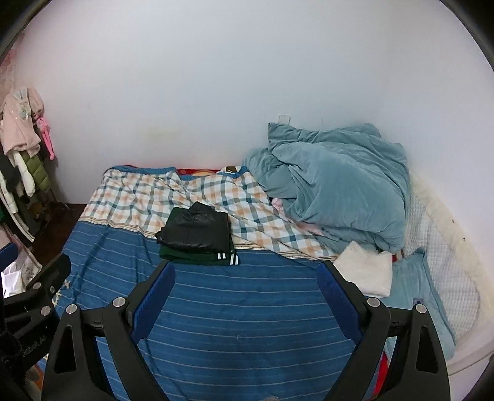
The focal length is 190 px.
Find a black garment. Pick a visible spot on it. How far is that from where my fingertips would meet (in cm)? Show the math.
Where the fingertips would meet: at (246, 259), depth ≈ 12.9 cm
Black garment: at (199, 229), depth ≈ 77.7 cm
Ahead = object depth − fingertip depth = 77.7 − 12.9 = 64.8 cm
Right of the fingertips ≈ -18.8 cm
Down from the fingertips ≈ 5.5 cm
Total distance = √(ahead² + right² + down²) = √(64.8² + (-18.8)² + 5.5²) = 67.7 cm
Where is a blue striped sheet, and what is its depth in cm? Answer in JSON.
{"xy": [253, 330], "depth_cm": 54.7}
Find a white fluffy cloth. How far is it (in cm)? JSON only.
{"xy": [369, 269], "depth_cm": 67.7}
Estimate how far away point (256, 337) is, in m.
0.529
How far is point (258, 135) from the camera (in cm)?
111.6
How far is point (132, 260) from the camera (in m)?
0.686
